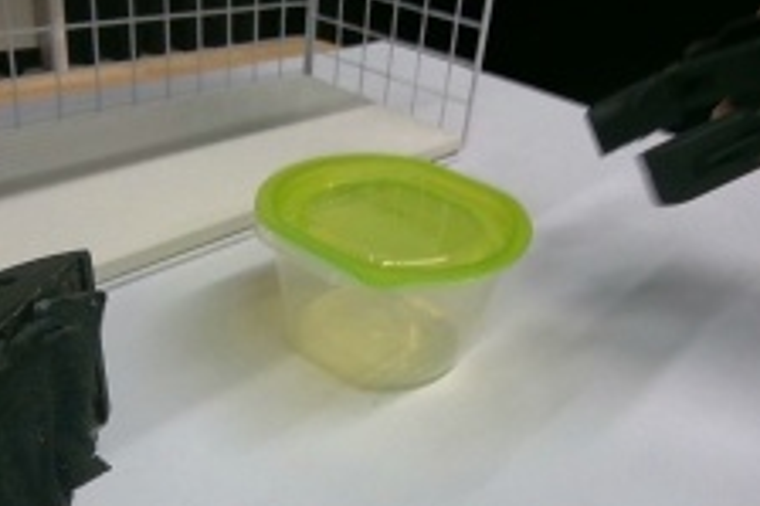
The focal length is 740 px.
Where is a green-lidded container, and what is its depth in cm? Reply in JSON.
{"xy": [398, 236], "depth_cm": 30.7}
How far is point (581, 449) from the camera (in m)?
0.273
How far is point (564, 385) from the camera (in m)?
0.305
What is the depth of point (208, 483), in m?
0.237
